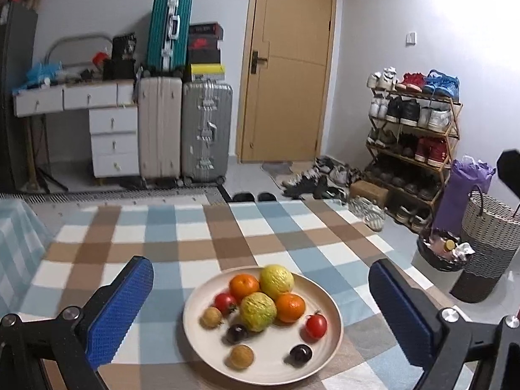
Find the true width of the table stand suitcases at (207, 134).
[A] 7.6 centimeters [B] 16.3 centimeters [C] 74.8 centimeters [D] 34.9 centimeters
[D] 34.9 centimeters
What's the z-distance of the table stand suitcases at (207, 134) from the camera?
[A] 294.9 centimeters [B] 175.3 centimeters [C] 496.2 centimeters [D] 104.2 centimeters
[B] 175.3 centimeters
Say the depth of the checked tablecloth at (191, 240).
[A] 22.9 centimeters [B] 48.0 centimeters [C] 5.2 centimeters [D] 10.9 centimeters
[B] 48.0 centimeters
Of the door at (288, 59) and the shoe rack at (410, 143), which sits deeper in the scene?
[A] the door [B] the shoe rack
[A] the door
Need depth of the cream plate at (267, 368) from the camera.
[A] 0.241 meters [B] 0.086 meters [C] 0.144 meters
[A] 0.241 meters
